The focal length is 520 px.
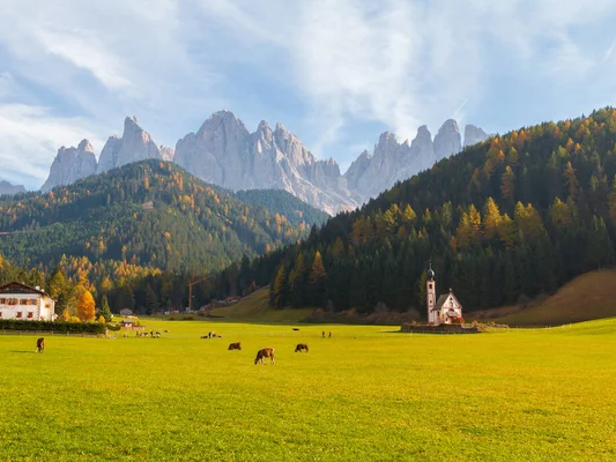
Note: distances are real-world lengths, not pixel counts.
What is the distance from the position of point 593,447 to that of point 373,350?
123 feet

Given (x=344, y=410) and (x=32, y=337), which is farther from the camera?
(x=32, y=337)

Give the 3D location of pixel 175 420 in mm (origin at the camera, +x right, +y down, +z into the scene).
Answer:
(-4726, 6766, 18331)

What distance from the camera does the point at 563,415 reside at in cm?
2034

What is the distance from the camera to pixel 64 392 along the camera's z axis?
23.7 metres

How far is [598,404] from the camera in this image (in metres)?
22.3

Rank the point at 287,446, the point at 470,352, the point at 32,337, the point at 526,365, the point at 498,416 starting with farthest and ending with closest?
the point at 32,337
the point at 470,352
the point at 526,365
the point at 498,416
the point at 287,446

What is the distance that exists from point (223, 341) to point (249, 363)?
33.0 metres

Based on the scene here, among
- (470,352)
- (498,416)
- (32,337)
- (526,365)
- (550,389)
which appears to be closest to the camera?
(498,416)

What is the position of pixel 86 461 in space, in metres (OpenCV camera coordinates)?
(-5.97, 6.20, 13.83)

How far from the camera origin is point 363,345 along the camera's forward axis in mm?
60798

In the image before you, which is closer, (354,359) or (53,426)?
(53,426)

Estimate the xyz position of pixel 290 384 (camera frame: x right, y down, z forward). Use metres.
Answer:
(-0.93, 8.24, 27.80)

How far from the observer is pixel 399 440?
16.3 m

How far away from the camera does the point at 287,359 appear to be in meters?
43.6

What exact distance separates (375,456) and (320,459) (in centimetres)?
156

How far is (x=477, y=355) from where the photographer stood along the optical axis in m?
47.4

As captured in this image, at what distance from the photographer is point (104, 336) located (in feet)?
250

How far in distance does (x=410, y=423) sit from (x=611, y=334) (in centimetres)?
6024

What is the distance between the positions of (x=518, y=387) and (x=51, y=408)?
874 inches

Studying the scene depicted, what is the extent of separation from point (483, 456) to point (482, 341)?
186 ft

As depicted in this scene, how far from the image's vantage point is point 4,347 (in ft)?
165

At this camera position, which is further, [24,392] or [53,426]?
[24,392]
